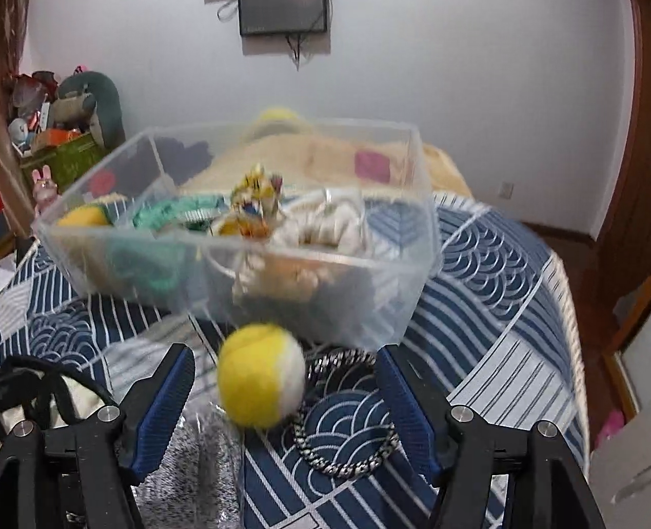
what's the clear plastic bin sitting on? a blue and white patterned cloth
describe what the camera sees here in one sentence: A black gripper with blue pads reaches toward a yellow and white ball and a dark braided loop on a blue and white patterned cloth, with a clear plastic bin of assorted items behind them and a pale wall in the background.
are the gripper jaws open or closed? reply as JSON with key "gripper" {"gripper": "open"}
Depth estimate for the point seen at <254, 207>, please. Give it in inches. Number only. 6.9
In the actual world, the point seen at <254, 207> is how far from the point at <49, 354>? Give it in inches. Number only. 7.7
